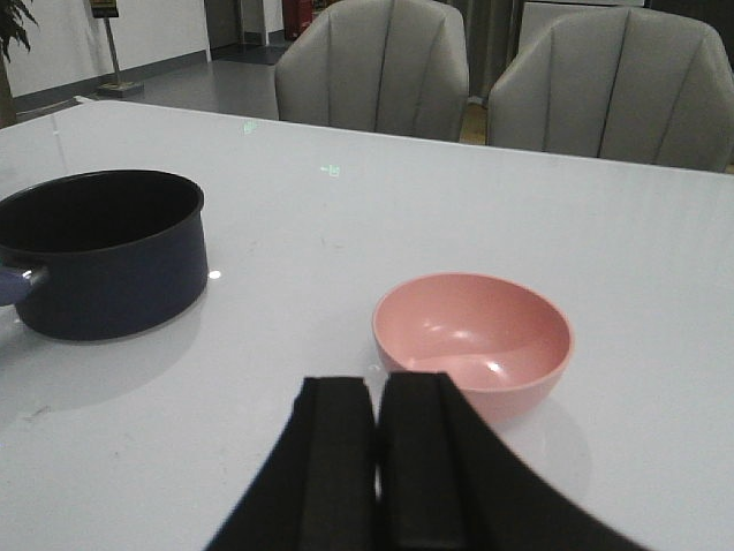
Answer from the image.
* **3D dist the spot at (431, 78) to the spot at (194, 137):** 0.62 m.
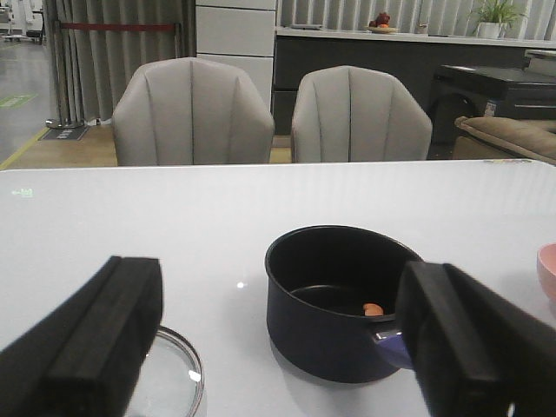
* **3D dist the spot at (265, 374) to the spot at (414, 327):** 0.35 m.
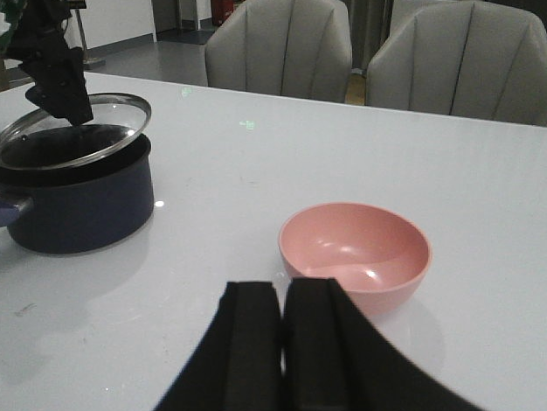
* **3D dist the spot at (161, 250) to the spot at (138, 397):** 0.18 m.
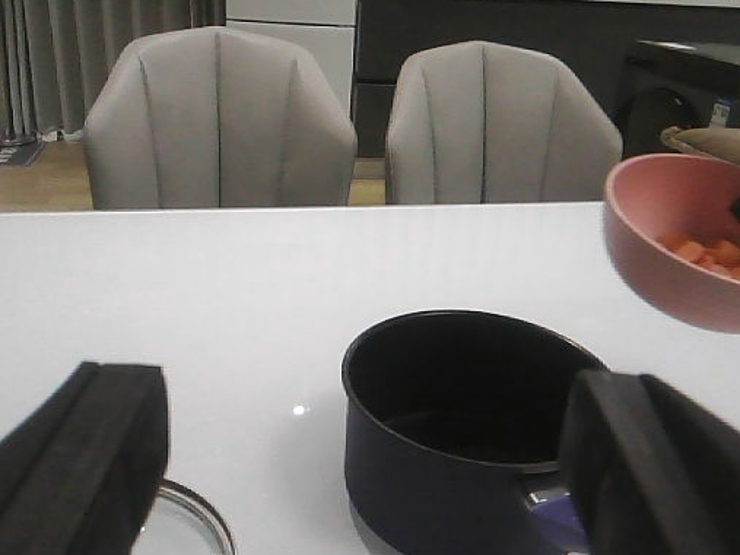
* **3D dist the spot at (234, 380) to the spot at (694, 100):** 1.94 m.
